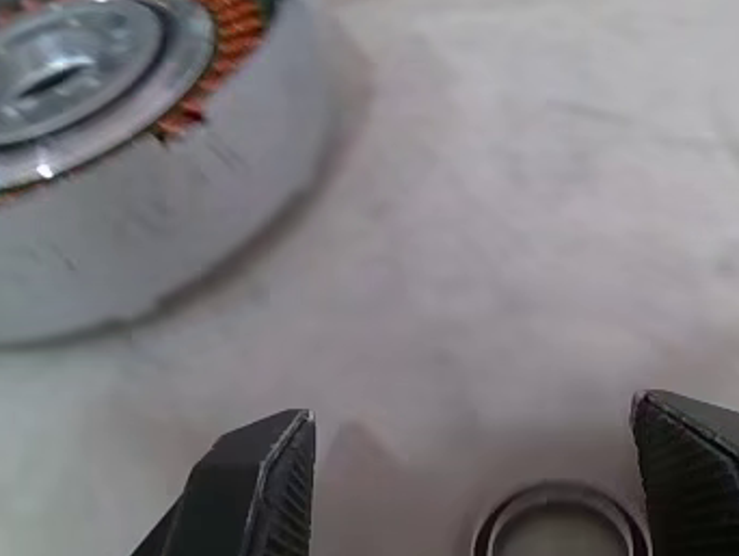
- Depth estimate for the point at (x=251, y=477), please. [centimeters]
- 8.3 cm
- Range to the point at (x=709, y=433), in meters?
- 0.085 m
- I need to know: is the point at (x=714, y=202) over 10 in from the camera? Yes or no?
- no
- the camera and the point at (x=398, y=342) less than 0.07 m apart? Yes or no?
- no
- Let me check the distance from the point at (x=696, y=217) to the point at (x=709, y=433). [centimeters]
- 5.1 cm
